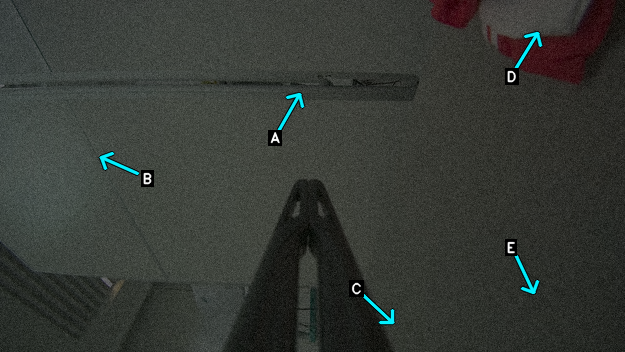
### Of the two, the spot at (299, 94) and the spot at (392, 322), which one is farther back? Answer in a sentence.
That would be the spot at (299, 94).

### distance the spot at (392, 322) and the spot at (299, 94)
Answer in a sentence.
I'd say 57.0 centimeters.

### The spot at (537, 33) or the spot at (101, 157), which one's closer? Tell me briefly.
The spot at (537, 33), it seems.

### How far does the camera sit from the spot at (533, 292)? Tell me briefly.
Estimated at 14.0 centimeters.

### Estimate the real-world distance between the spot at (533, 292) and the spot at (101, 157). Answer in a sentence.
It's about 116.1 centimeters.

